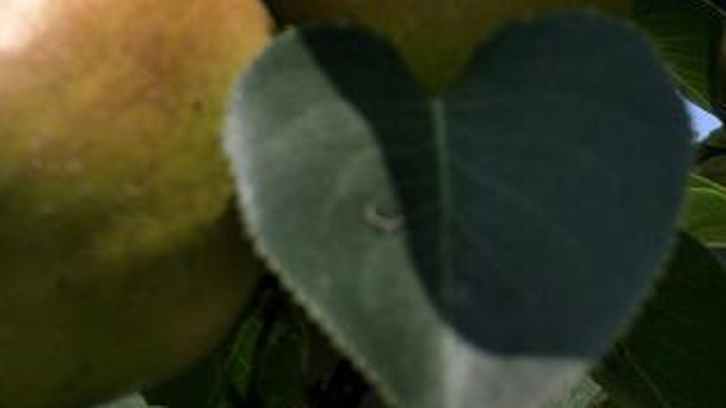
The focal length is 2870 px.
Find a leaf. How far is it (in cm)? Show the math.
Position in the image: (462, 209)
Endpoints: (235, 181), (671, 232)
Size in pixels = sqrt((671 - 235)^2 + (232 - 181)^2) = 439 px
True size: about 6.1 cm
Distance = focal length * true size / size in pixels = 2870 * 6.1 / 439 = 39.9 cm
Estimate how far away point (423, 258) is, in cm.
39.5
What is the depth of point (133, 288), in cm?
42.0
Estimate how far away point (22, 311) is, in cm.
41.8
